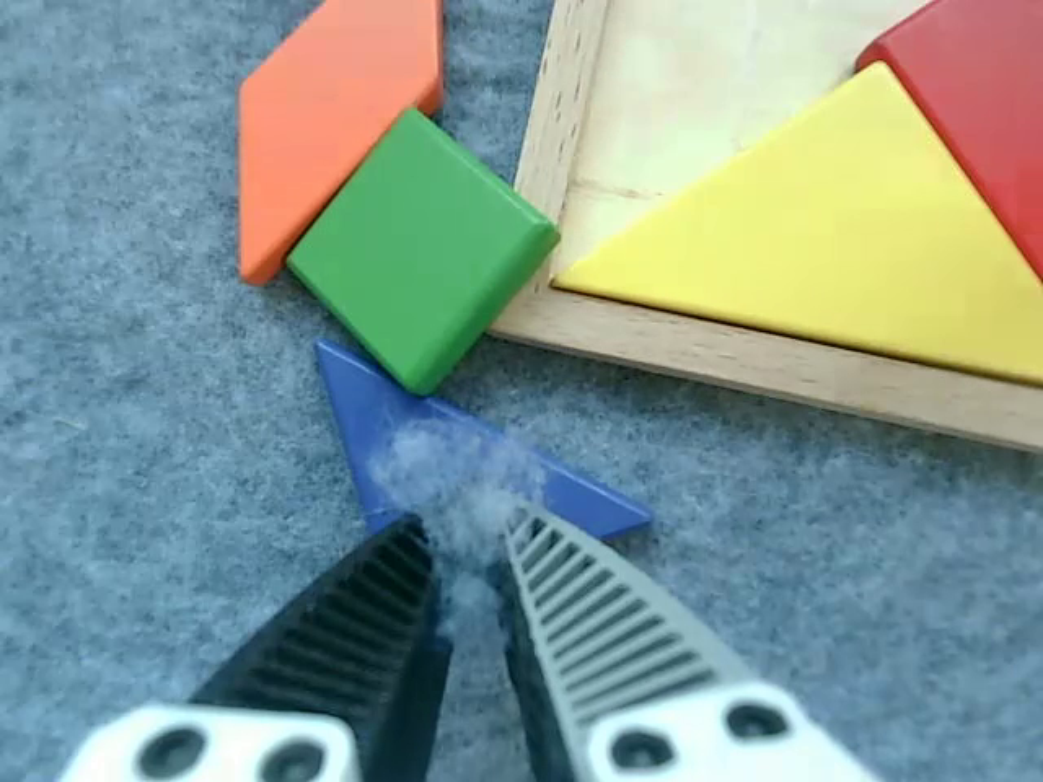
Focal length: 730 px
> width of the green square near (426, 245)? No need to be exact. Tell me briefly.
3 centimetres or so.
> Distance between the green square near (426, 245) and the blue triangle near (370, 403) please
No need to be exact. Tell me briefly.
About 3 centimetres, straight-line.
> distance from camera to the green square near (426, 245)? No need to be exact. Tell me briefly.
About 12 centimetres.
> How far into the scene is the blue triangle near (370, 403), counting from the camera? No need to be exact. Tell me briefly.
Approximately 12 centimetres.
